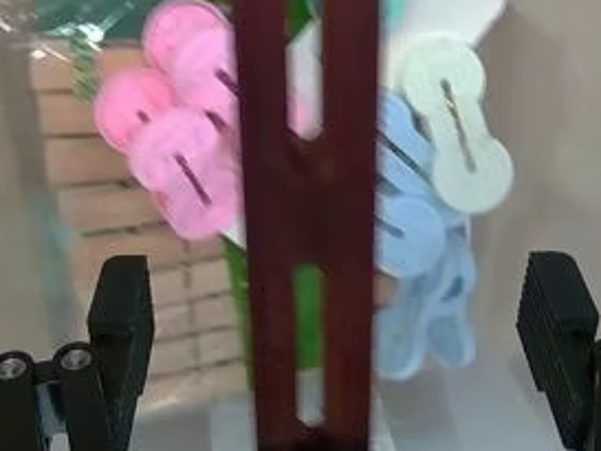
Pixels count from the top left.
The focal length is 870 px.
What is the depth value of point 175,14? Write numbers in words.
twenty-four centimetres
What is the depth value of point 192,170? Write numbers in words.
twenty-four centimetres
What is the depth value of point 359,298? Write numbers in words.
thirteen centimetres
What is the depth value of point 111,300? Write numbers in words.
seventeen centimetres
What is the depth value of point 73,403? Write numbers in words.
fifteen centimetres
